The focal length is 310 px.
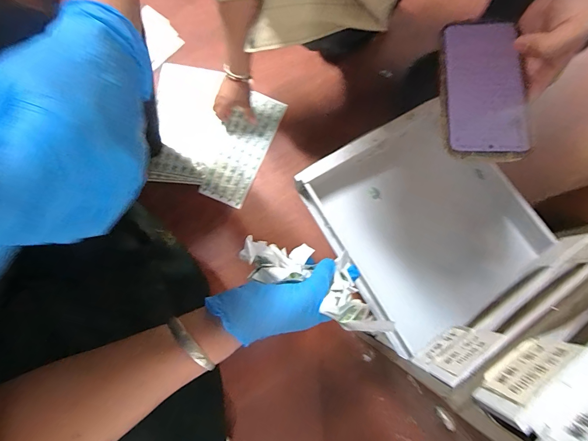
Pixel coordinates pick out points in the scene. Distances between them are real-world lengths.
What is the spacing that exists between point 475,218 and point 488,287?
105 millimetres

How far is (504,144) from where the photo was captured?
29.1 cm

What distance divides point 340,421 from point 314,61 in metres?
0.83

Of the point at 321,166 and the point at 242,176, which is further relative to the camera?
the point at 242,176

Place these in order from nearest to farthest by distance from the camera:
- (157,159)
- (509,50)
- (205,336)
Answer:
(205,336)
(509,50)
(157,159)

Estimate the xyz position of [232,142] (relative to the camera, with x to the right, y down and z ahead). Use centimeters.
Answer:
(-14.6, -18.5, 74.4)

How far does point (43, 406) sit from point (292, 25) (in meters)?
0.53

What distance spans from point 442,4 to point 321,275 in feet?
2.63

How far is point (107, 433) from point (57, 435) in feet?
0.12

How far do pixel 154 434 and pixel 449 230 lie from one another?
0.47 m

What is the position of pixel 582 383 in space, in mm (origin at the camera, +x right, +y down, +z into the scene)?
(189, 107, 206)

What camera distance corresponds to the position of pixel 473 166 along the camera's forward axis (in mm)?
490

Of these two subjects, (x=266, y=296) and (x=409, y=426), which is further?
(x=409, y=426)

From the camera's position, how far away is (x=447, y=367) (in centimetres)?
32.3

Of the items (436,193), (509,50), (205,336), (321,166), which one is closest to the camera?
(205,336)

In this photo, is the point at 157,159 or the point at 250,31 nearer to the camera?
the point at 250,31

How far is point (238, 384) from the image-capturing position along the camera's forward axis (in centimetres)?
64.3

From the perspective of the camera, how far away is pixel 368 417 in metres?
0.65

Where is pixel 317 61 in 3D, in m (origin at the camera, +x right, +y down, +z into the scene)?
(0.060, -0.400, 0.791)

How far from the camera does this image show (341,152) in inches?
18.12

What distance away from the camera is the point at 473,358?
12.01 inches

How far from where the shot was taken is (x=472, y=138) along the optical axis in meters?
0.30

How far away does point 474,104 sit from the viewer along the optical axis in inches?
12.29
